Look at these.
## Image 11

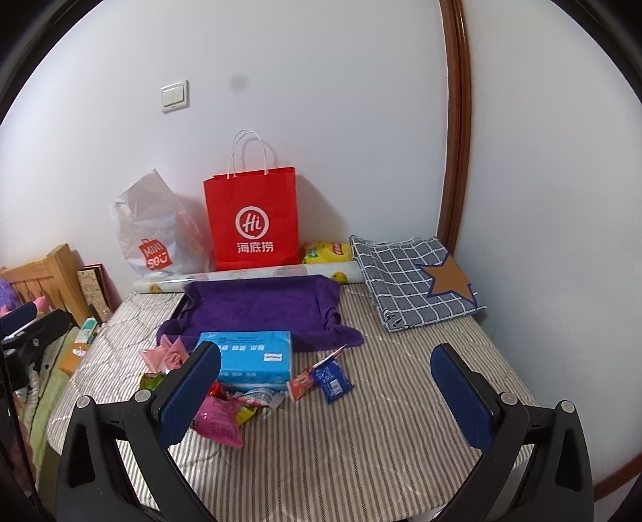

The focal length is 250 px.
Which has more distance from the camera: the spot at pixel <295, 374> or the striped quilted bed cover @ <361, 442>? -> spot at pixel <295, 374>
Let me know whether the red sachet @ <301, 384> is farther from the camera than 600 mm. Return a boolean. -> false
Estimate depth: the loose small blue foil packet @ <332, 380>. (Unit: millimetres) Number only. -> 340
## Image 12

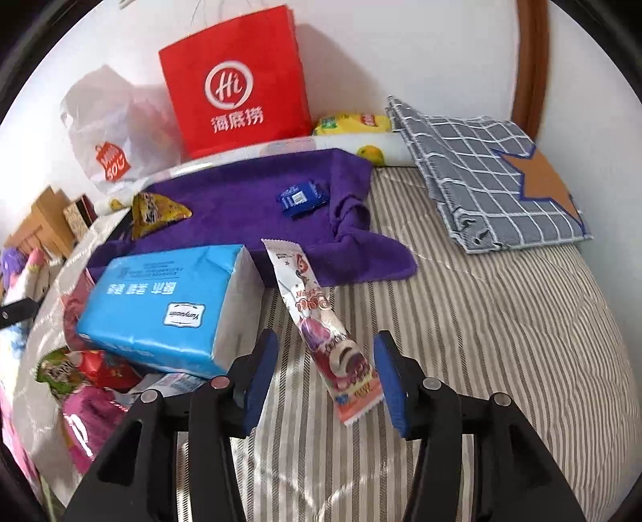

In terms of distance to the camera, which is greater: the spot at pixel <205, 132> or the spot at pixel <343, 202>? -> spot at pixel <205, 132>
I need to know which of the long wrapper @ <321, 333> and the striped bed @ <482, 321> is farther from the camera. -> striped bed
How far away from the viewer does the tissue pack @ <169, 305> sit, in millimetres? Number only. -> 128
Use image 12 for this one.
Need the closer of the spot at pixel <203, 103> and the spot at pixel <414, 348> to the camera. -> spot at pixel <414, 348>
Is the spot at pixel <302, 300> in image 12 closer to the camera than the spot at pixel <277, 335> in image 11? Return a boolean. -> true
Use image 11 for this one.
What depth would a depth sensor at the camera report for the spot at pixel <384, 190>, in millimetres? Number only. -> 677
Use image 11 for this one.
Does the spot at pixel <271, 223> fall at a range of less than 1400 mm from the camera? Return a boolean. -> true
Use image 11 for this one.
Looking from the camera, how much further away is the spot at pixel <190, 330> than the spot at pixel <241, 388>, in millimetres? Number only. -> 115
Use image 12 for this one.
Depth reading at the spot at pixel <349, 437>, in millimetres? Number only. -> 126
